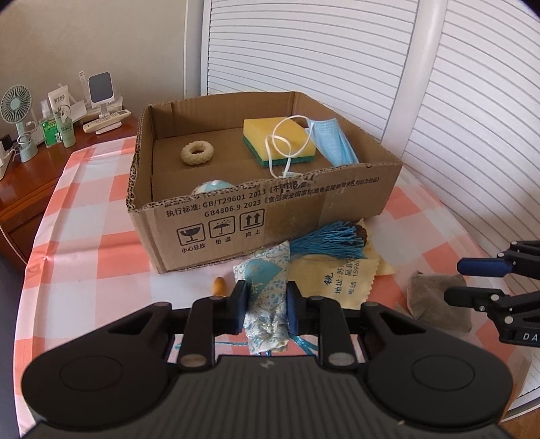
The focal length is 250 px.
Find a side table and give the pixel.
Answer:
(30, 165)

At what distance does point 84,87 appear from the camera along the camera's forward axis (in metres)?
0.520

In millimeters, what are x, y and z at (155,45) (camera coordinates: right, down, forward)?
(-396, -641, 651)

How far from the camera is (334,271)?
187 millimetres

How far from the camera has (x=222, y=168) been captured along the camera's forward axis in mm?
285

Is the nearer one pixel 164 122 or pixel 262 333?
pixel 262 333

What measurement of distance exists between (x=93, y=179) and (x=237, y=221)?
0.244 metres

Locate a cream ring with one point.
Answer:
(197, 153)

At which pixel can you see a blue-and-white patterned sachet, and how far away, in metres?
[268, 290], 0.134 metres

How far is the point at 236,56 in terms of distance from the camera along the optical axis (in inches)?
26.27

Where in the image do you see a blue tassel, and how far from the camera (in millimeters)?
(329,242), 207 millimeters

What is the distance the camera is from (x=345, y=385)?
4.7 centimetres

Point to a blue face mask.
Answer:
[332,144]

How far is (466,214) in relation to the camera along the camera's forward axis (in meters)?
0.363

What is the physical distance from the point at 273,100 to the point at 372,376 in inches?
16.11

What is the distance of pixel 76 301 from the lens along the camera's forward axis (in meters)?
0.169

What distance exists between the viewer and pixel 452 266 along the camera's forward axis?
0.766 feet

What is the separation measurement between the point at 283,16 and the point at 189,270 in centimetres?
64.4

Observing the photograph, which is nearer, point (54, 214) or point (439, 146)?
point (54, 214)

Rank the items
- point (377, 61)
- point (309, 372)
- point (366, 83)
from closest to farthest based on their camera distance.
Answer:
point (309, 372)
point (377, 61)
point (366, 83)

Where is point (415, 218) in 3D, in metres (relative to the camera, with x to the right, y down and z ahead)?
(0.194, -0.011, 0.287)

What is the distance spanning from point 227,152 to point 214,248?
0.171 metres

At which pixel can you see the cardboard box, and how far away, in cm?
[270,216], 20.1 cm
